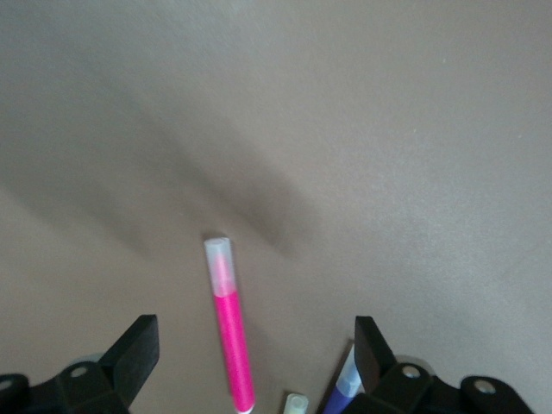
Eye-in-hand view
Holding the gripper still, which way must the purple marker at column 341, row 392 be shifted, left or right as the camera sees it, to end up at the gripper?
left
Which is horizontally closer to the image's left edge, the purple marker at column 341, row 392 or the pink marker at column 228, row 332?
the pink marker
